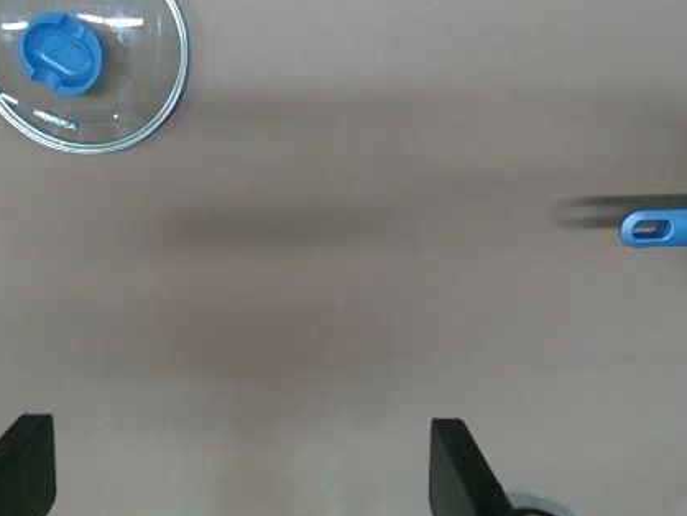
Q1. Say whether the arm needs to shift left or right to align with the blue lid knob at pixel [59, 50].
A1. Confirmed: left.

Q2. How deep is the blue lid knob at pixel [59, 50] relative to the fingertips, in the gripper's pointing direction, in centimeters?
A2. 32.1 cm in the pointing direction.

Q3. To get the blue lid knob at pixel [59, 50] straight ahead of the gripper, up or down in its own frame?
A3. It's up.

